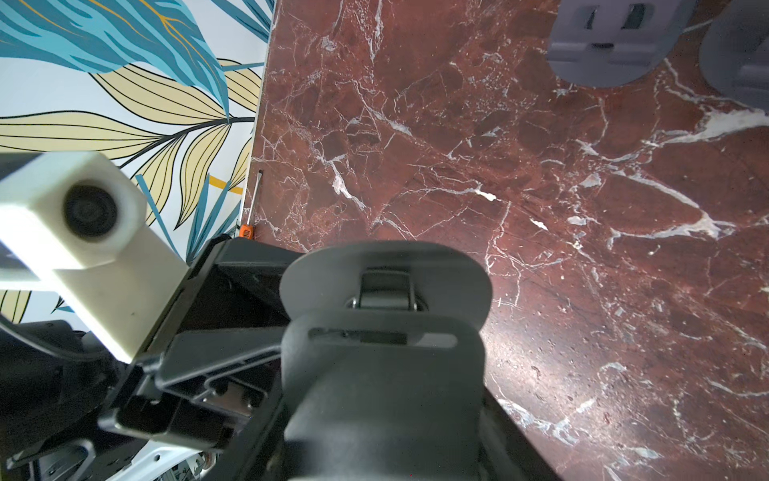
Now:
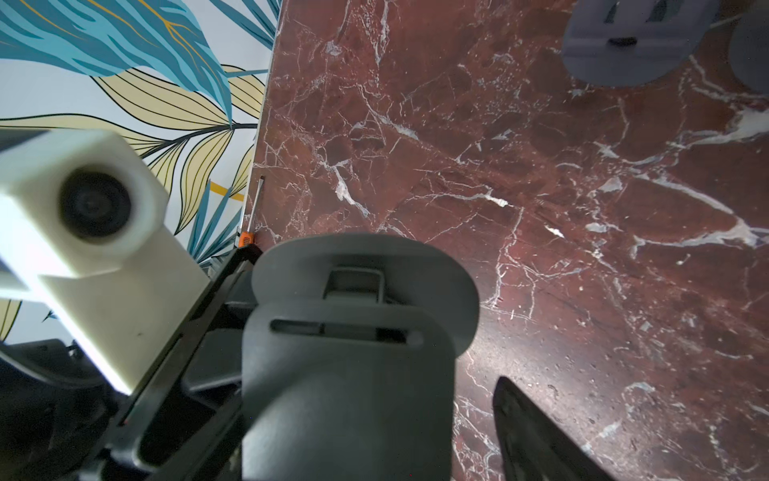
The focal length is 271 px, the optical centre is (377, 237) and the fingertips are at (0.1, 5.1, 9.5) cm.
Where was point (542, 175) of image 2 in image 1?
[528, 171]
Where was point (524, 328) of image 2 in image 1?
[510, 314]
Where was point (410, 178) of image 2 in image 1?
[404, 173]
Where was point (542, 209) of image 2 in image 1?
[528, 203]
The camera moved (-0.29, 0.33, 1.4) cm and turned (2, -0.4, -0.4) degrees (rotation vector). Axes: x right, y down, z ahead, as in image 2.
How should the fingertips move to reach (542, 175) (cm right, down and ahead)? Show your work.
Match in image 1: (528, 171)
Lens distortion: small
Corrected for the turn = (528, 171) rotated by (-2, 0.4, 0.4) degrees = (530, 182)
Parallax in x = 530 - 542 = -12 px
Pixels from centre = 530 - 377 = 153 px
Depth = (focal length * move right - pixels from centre * move ahead) / parallax = (271 * (-0.29) - 153 * 1.4) / (-12) = (-78.59 - 214.2) / (-12) = -292.79 / (-12) = 24.4 cm
Right of the camera ≈ 14.9 cm
Down from the camera ≈ -5.2 cm
From the fingertips = (right, down, depth) - fingertips = (14.9, -5.2, 24.4) - (0.1, 5.1, 9.5) = (14.8, -10.3, 14.9) cm
Is that point where the fingertips would close? no
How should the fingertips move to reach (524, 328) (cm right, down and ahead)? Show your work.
Match in image 1: (510, 314)
Lens distortion: small
Corrected for the turn = (510, 314) rotated by (-2, 0.4, 0.4) degrees = (513, 326)
Parallax in x = 513 - 524 = -11 px
Pixels from centre = 513 - 377 = 136 px
Depth = (focal length * move right - pixels from centre * move ahead) / parallax = (271 * (-0.29) - 136 * 1.4) / (-11) = (-78.59 - 190.4) / (-11) = -268.99 / (-11) = 24.5 cm
Right of the camera ≈ 13.3 cm
Down from the camera ≈ 7.7 cm
From the fingertips = (right, down, depth) - fingertips = (13.3, 7.7, 24.5) - (0.1, 5.1, 9.5) = (13.2, 2.6, 15.0) cm
Is that point where the fingertips would close? no
